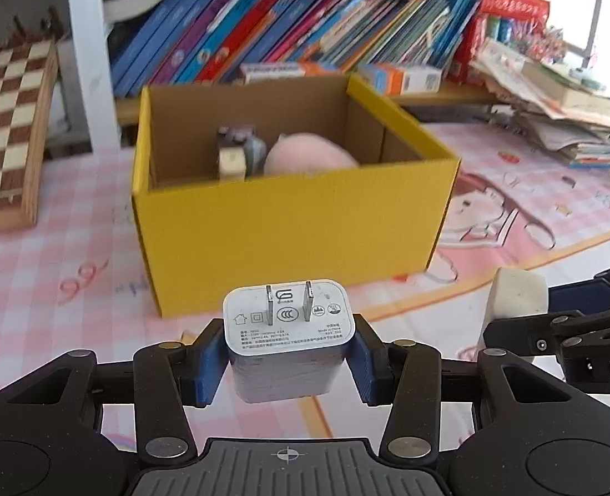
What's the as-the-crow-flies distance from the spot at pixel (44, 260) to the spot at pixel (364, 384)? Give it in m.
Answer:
0.361
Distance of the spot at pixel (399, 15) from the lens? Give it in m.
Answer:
0.602
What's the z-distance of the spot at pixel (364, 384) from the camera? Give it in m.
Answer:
0.109
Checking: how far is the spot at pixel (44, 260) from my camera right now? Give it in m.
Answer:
0.347
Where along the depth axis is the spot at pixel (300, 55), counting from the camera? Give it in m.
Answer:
0.607
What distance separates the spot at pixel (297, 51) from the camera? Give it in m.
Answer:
0.600
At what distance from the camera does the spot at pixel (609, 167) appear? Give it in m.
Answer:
0.602
